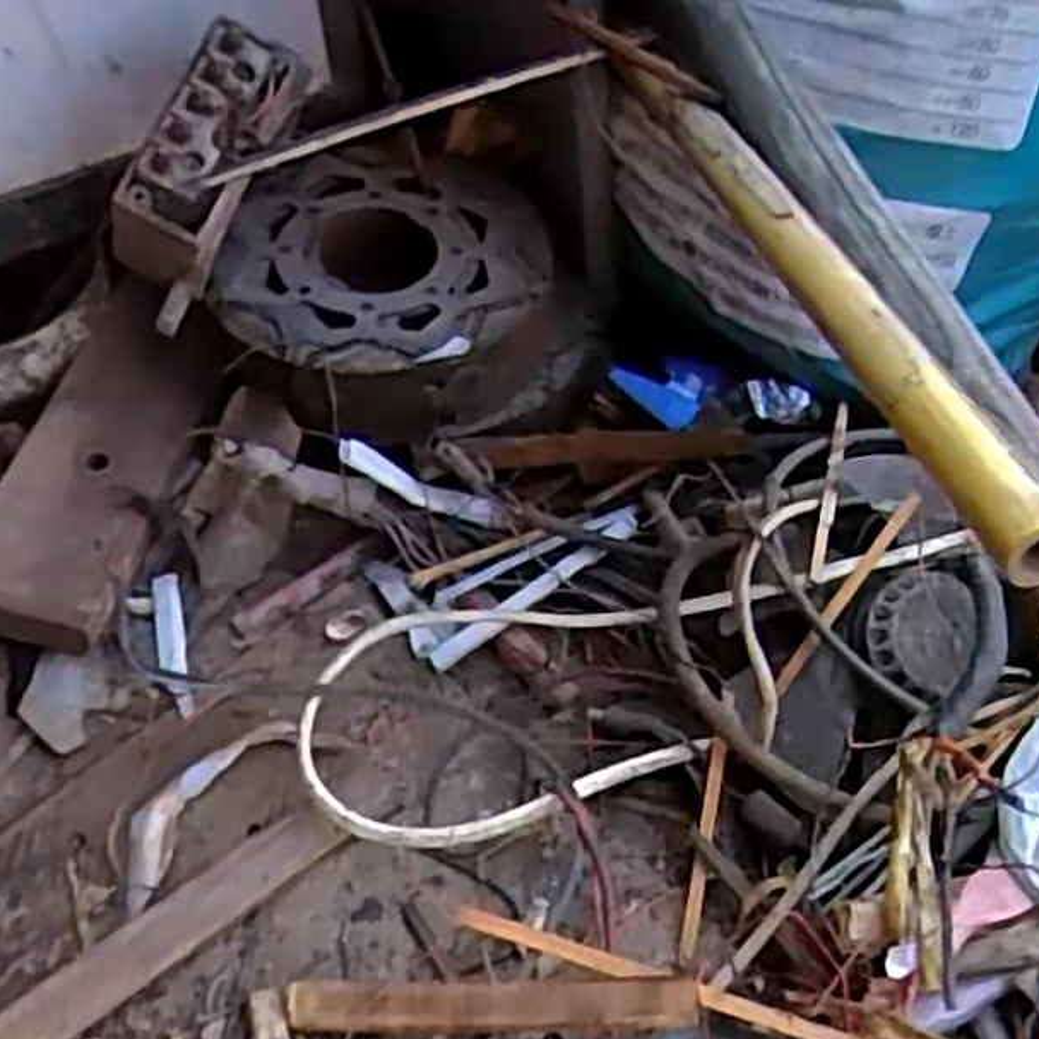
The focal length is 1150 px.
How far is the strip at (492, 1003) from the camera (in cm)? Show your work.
Edges: (287, 1008), (697, 1005)
True span ≈ 15.6 cm
Span in pixels = √((697 − 287)² + (1008 − 1005)²) = 410 px
Distance = focal length × true span / span in pixels = 1150 × 15.6 / 410 = 43.8 cm
